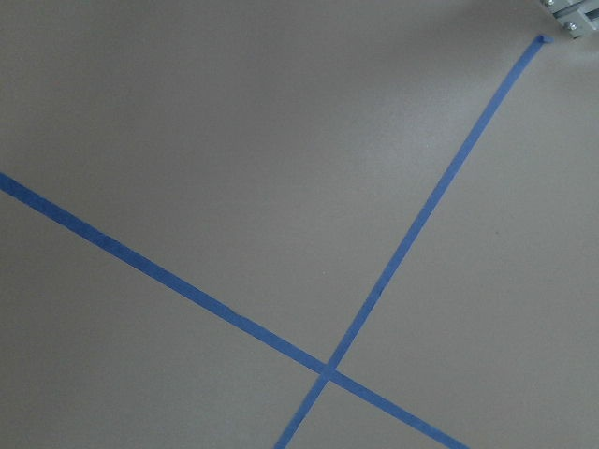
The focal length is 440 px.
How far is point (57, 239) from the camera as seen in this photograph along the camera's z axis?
30.0cm

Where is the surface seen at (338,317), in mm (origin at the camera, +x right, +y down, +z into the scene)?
(32, 76, 363)

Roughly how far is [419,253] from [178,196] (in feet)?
0.679

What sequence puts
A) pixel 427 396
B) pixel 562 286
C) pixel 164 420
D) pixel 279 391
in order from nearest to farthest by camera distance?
pixel 164 420 → pixel 279 391 → pixel 427 396 → pixel 562 286

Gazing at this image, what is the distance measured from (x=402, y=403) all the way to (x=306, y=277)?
150 mm

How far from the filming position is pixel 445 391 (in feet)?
1.314

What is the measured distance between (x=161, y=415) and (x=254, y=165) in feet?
0.668

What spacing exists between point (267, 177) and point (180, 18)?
0.127 metres

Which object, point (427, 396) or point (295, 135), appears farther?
point (427, 396)

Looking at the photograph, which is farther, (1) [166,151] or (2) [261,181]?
(2) [261,181]

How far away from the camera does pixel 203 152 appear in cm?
32.0

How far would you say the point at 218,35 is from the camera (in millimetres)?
315

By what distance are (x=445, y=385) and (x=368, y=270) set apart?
137mm

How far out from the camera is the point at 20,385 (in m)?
0.303

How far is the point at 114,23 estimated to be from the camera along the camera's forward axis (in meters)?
0.295

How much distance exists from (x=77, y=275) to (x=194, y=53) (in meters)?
0.178

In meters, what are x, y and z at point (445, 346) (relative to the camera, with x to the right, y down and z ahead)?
(0.133, 0.109, 0.396)

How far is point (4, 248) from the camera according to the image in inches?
11.47

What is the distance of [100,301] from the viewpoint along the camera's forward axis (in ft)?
1.022

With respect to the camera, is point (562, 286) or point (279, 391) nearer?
point (279, 391)

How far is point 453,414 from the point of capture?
1.331 ft

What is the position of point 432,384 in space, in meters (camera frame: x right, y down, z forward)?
(0.121, 0.144, 0.396)

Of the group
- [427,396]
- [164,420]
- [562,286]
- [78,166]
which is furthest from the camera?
[562,286]
